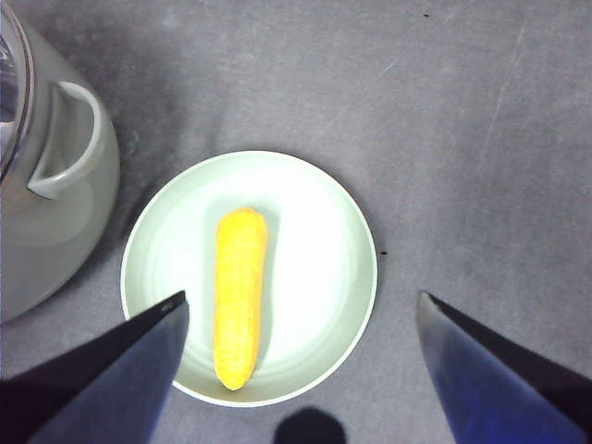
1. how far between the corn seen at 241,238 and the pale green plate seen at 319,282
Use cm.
That's roughly 7.6 centimeters.
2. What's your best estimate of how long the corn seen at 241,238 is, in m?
I'd guess 0.134 meters.
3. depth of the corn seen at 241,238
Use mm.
Close to 318 millimeters.
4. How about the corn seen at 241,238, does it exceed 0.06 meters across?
nope
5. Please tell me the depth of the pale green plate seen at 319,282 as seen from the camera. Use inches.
The depth is 13.6 inches.
